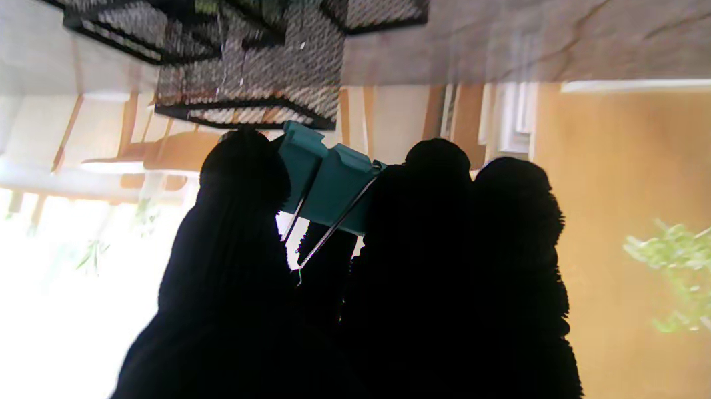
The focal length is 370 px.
In camera coordinates, the spot at (527, 104) has a depth of thirty-seven centimetres.
Looking through the camera, the spot at (705, 88) is about thirty-two centimetres away.
distance from the spot at (705, 88) to the spot at (391, 50) is roughly twenty-eight centimetres
The distance separating the spot at (527, 104) and the spot at (583, 64) is roughly six centimetres.
